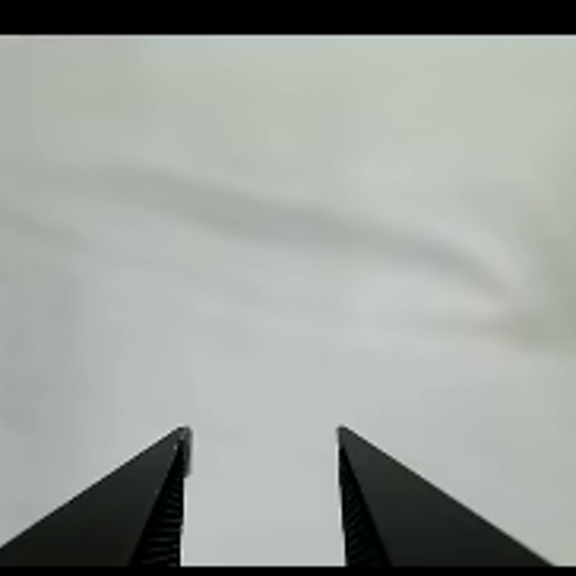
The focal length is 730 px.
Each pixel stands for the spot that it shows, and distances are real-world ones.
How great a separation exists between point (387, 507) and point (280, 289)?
0.18 metres

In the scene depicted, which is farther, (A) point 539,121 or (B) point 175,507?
(A) point 539,121

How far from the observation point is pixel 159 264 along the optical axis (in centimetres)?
32.5

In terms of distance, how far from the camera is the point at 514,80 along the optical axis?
256 mm

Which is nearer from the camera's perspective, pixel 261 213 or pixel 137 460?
pixel 137 460

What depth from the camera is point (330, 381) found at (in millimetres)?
314

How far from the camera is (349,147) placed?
0.28 meters

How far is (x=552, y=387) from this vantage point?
28.1 centimetres

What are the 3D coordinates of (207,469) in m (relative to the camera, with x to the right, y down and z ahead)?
(-0.040, 0.090, 0.351)

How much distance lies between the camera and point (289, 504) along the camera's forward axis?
0.34 meters

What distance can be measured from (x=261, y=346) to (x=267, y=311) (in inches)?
0.67

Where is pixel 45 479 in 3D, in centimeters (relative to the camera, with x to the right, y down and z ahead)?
(-13.6, 10.8, 39.2)

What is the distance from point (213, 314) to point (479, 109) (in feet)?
0.45

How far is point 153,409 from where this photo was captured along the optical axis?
35.2 centimetres

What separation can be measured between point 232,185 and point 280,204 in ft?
0.07

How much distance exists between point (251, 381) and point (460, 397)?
9.1 cm

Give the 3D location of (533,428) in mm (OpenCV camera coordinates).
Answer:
(95, 55, 288)

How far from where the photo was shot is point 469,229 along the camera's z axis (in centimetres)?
27.4

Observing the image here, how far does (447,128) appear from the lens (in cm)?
26.7

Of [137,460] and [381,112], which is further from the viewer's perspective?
[381,112]

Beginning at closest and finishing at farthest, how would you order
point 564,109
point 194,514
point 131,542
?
point 131,542
point 564,109
point 194,514

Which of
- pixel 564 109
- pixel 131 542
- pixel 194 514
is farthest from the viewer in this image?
pixel 194 514

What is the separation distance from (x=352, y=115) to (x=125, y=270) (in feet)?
0.42
